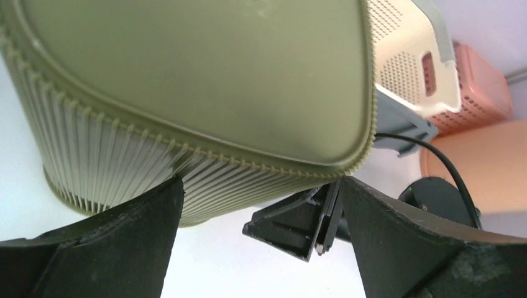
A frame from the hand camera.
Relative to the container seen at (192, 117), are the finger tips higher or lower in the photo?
Lower
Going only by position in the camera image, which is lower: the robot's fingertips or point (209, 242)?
Point (209, 242)
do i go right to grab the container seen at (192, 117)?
Nope
